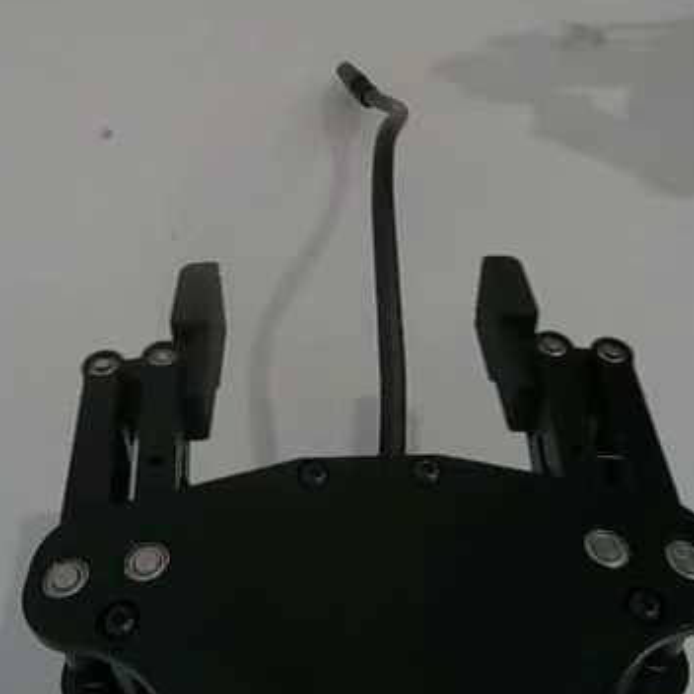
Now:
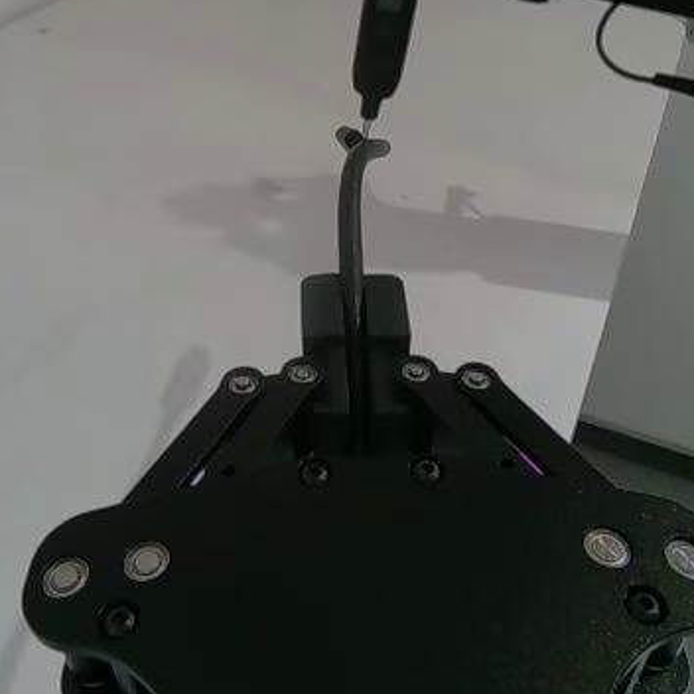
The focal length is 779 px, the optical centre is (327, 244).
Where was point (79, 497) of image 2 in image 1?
hidden
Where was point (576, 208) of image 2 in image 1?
out of view
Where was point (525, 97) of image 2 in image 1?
out of view
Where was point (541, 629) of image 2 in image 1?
on the gripper
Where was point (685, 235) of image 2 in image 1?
out of view
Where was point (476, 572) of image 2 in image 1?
on the gripper
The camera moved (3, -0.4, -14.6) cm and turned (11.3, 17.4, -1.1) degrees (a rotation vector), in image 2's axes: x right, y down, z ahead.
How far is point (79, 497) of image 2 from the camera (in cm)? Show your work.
Same point in image 1: hidden, so can't triangulate
Depth ≈ 31.4 cm
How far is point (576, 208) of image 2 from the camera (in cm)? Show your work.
Same point in image 1: out of view, so can't triangulate
Depth ≈ 49.2 cm
